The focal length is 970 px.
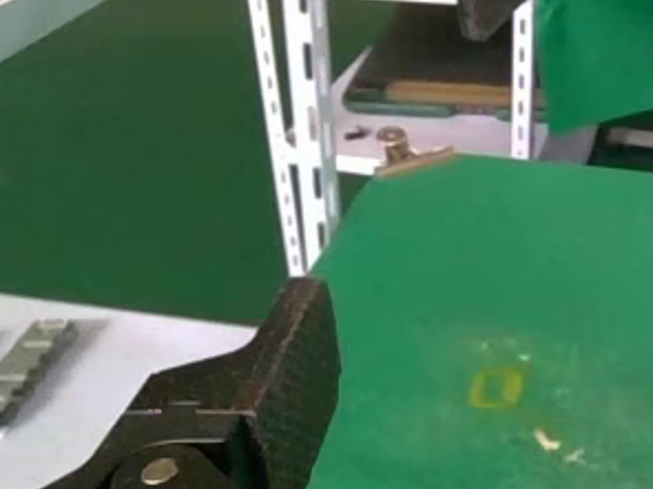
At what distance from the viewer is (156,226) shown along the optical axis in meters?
2.191

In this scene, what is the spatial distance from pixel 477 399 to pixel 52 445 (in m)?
0.291

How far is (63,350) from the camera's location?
0.749 meters

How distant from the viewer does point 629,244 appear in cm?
64.4

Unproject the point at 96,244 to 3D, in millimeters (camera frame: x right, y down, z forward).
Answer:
(-453, -1, 2158)

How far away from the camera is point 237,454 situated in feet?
0.413

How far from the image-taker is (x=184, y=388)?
0.135 meters

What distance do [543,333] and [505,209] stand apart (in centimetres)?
14.0

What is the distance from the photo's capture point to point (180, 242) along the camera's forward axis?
2133mm

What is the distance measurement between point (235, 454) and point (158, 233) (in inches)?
81.53

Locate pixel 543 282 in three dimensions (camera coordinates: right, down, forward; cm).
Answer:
(14.1, 2.5, 61.8)

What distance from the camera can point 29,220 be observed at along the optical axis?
225.2 centimetres

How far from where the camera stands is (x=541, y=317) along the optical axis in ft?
1.928

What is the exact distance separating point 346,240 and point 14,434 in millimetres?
244

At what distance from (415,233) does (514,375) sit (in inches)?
6.26

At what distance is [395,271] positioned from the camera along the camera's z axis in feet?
2.106

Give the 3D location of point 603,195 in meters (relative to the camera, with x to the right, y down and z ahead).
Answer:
(0.205, -0.037, 0.697)
